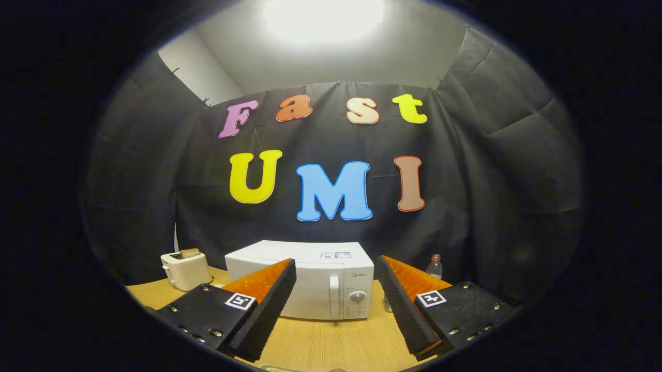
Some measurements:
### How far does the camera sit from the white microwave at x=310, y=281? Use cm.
35.5 centimeters

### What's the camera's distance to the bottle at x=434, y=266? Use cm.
40.5 centimeters

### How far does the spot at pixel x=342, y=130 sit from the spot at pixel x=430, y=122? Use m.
0.537 meters

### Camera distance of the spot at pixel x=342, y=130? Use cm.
83.2 centimeters

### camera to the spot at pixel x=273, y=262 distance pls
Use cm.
37.5 centimeters

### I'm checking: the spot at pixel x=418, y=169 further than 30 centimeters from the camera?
yes

